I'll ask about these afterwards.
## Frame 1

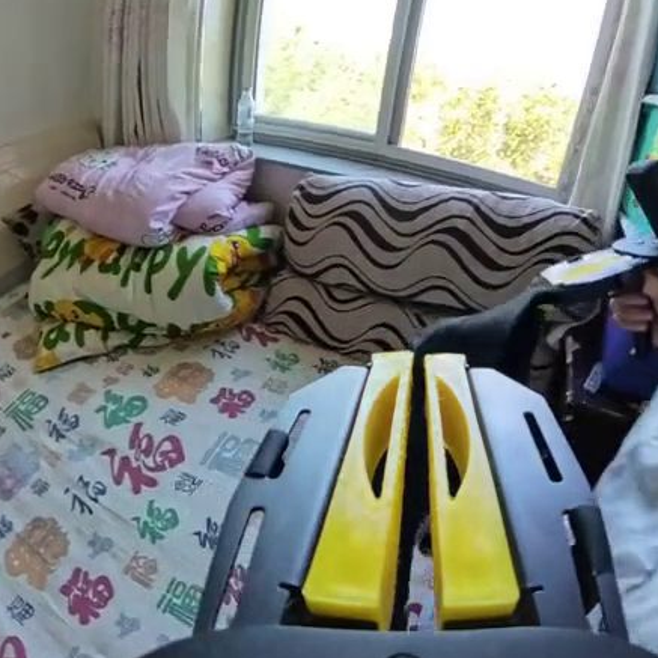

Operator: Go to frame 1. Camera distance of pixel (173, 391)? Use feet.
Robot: 4.5
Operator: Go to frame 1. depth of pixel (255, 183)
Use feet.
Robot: 5.6
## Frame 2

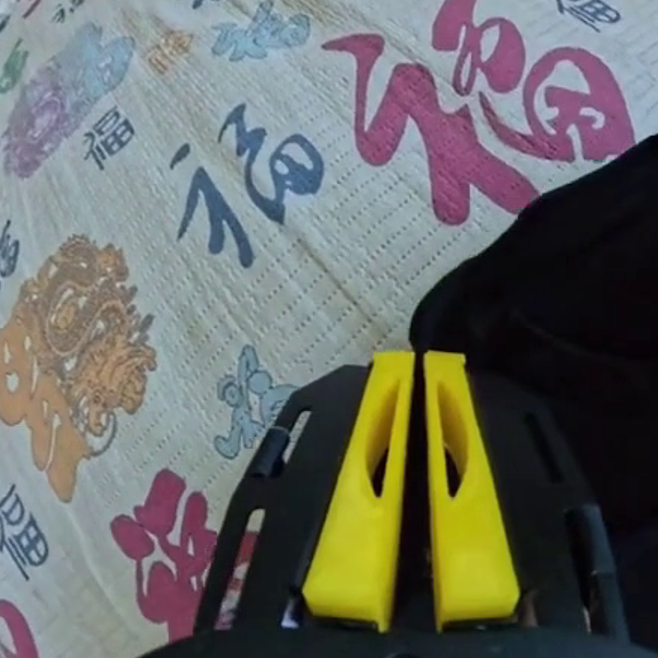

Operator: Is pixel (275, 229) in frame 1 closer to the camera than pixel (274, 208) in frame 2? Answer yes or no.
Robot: No
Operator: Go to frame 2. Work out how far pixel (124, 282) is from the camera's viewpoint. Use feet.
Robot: 1.0
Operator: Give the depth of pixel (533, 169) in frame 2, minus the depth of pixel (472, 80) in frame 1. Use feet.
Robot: -3.6
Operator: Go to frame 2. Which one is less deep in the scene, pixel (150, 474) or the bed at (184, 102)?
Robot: pixel (150, 474)
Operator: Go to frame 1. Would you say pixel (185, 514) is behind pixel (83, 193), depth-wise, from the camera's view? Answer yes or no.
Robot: No
